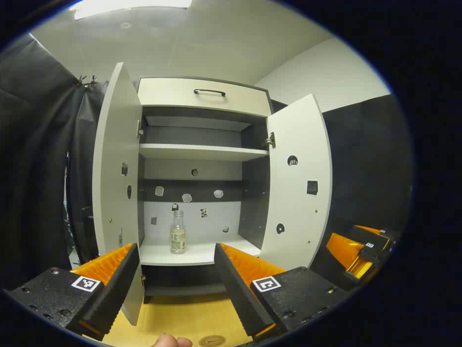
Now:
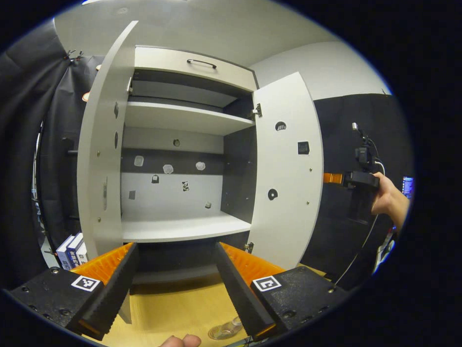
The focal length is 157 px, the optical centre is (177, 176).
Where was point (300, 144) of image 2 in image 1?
[309, 183]
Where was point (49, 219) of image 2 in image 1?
[79, 238]
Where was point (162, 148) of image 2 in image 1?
[181, 178]
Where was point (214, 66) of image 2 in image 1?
[223, 93]
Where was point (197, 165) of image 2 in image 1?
[215, 193]
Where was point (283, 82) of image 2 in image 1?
[296, 108]
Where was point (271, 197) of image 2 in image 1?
[279, 231]
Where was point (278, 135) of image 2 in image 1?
[290, 170]
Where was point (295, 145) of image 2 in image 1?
[304, 184]
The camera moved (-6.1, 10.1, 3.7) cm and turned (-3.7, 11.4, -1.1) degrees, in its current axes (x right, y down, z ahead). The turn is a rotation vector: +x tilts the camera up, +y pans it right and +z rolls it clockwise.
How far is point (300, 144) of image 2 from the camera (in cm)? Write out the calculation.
In image 1: (309, 183)
Lens distortion: too large to triangulate
Estimated depth ≈ 32.3 cm
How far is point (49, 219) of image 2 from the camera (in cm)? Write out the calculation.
In image 1: (79, 238)
Lens distortion: too large to triangulate
Estimated depth ≈ 55.3 cm
